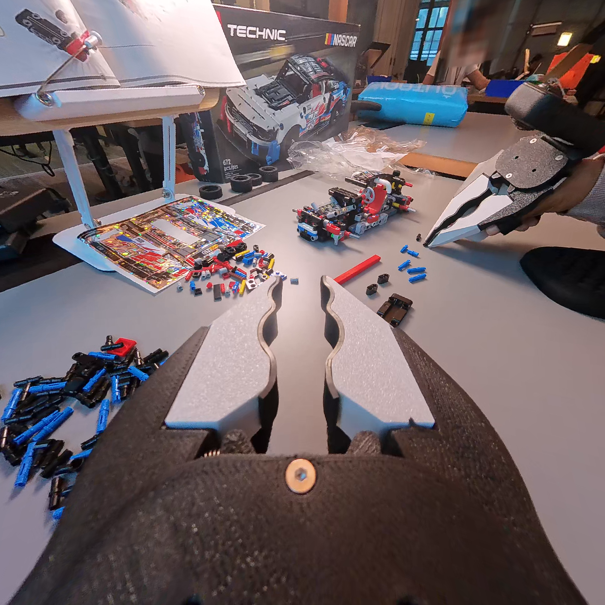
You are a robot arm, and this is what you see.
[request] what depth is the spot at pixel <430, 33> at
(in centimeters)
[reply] Estimated at 492.4 cm.
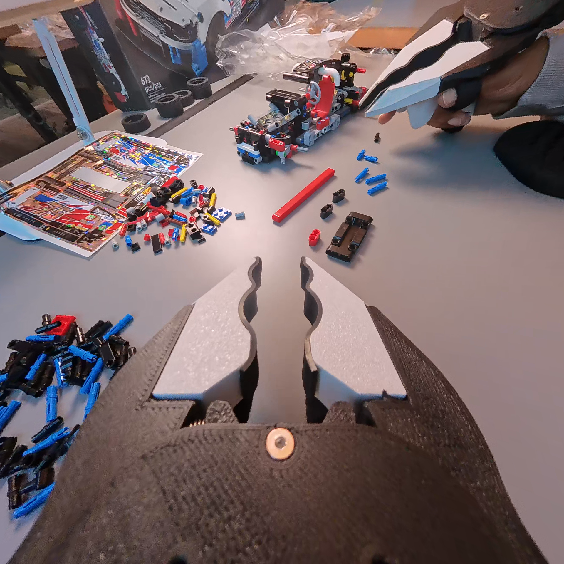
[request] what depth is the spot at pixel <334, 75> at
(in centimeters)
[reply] Estimated at 30.1 cm.
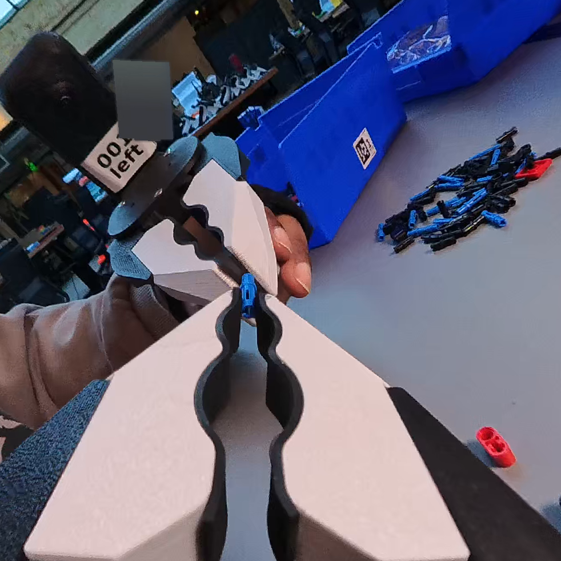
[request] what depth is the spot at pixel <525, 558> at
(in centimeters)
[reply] Estimated at 6.1 cm.
